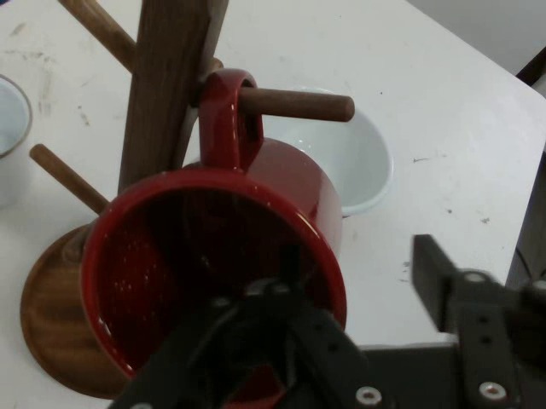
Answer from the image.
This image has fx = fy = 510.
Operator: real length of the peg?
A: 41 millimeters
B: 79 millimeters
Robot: A
